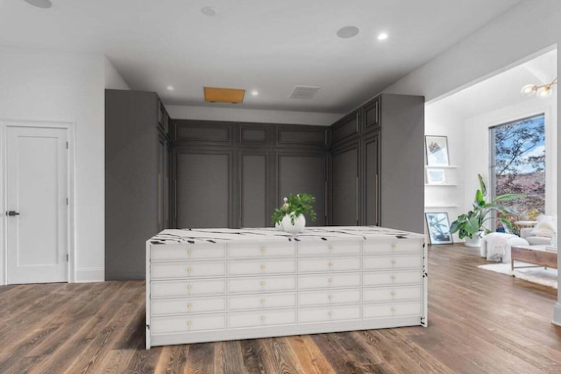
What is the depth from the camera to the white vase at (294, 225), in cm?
261.7
